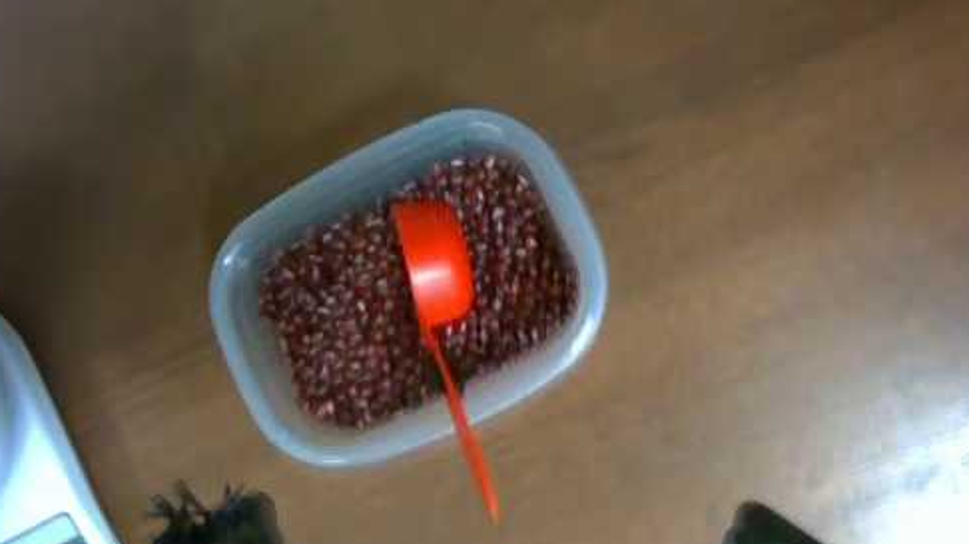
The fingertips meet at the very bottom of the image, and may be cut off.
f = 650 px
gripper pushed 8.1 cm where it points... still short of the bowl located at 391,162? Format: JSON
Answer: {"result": true}
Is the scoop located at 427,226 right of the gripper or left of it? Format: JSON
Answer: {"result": "left"}
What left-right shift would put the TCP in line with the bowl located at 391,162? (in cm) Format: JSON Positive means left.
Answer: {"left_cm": 5.0}
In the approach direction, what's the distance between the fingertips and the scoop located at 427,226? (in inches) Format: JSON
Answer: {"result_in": 7.4}
